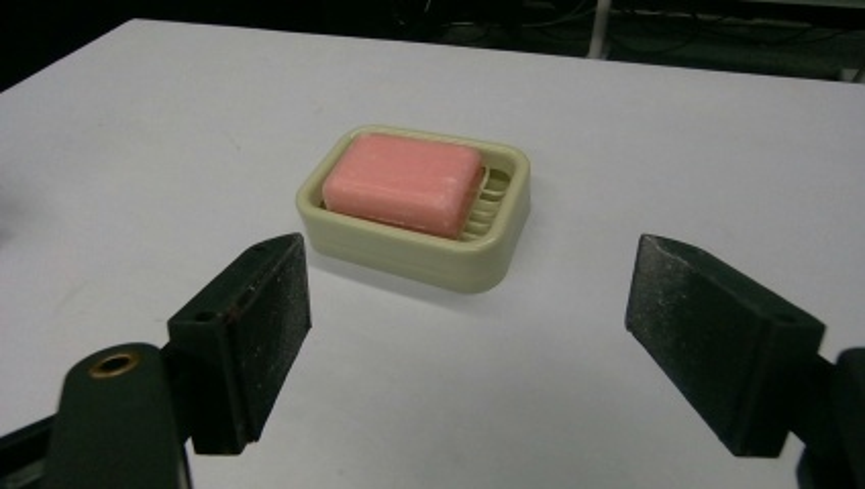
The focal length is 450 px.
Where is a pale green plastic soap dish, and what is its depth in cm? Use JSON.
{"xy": [460, 263], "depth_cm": 21.8}
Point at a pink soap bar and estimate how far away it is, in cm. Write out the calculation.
Pixel: (404, 180)
Edges: (336, 164), (473, 196)
Apparent size = sqrt((473 - 336)^2 + (196 - 164)^2) = 141 px
True size ≈ 7.7 cm
Depth = focal length * true size / apparent size = 450 * 7.7 / 141 = 24.6 cm
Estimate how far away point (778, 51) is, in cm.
156.4
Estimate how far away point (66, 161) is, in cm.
36.5
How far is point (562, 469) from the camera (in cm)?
17.6
